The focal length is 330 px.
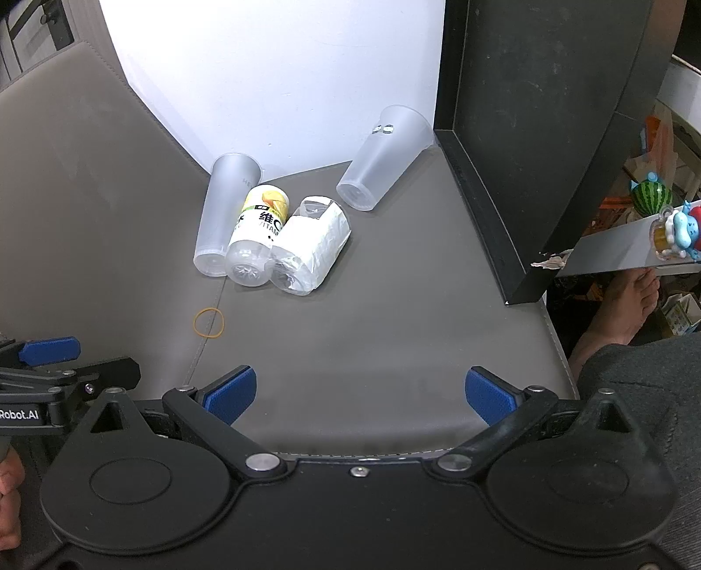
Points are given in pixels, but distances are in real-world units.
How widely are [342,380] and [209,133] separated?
1.456 feet

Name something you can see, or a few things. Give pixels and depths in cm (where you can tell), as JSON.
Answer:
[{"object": "yellow-labelled bottle", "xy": [259, 234], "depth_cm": 33.4}, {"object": "rubber band", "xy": [209, 322]}, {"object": "tall black box", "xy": [534, 131], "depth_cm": 23.1}, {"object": "white-labelled bottle", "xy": [309, 245], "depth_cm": 30.4}]

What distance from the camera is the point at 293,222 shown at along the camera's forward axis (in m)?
0.320

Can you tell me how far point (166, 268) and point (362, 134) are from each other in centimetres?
34.9

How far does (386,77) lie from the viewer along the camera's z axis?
391 millimetres

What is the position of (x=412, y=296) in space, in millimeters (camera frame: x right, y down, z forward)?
(48, -3, 303)

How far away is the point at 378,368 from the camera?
10.52 inches

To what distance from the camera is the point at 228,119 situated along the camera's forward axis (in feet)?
1.397

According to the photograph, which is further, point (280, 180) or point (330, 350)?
point (280, 180)

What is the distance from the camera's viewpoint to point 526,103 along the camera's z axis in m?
0.235

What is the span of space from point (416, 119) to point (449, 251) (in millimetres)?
178

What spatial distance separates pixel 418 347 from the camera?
27.2 centimetres

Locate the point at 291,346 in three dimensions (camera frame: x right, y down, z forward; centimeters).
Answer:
(-6.4, 4.3, 29.9)

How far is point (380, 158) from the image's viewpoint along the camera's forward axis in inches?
14.06

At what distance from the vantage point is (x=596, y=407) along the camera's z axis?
71 mm

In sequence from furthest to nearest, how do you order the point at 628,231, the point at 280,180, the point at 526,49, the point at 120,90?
the point at 280,180 > the point at 120,90 > the point at 526,49 > the point at 628,231

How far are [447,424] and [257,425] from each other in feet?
0.519

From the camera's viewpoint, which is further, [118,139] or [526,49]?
[118,139]
